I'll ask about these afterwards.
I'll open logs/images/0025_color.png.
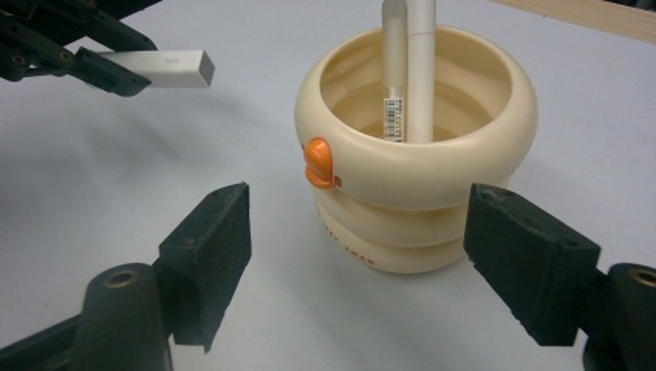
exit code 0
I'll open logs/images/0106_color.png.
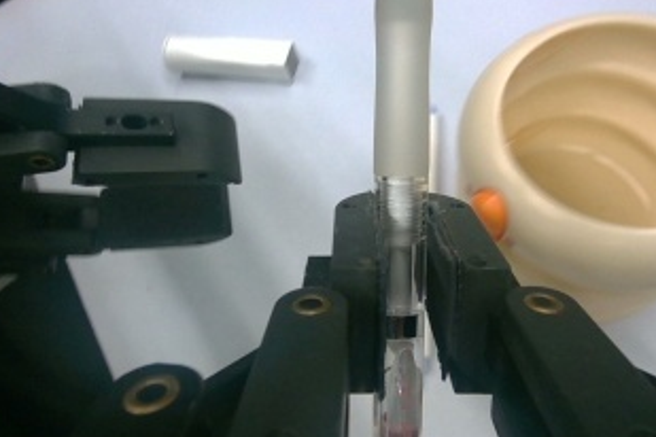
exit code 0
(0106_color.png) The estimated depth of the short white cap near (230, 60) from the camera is 11.6 inches.
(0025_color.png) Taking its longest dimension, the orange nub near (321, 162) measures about 0.8 inches.
